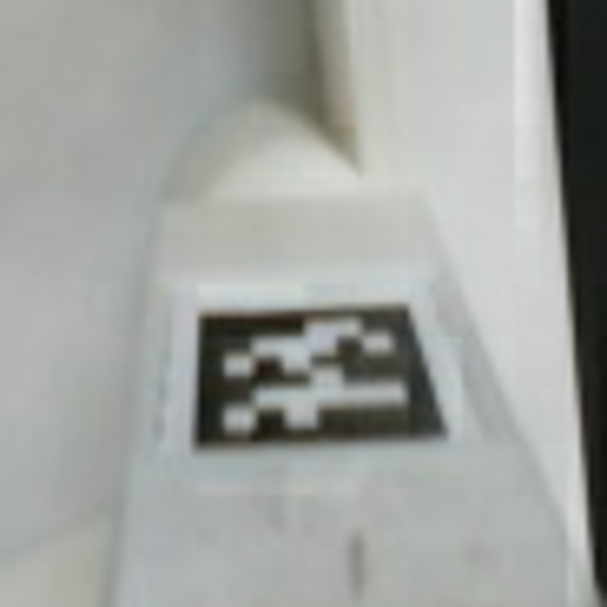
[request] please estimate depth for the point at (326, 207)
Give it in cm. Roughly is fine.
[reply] 13 cm
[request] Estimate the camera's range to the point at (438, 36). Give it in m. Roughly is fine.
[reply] 0.13 m
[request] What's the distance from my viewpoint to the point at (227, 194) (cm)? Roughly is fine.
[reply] 13 cm
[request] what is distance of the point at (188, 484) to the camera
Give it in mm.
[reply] 72 mm
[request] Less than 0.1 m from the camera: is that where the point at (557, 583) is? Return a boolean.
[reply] true
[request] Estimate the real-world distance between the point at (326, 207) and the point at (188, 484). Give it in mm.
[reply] 57 mm
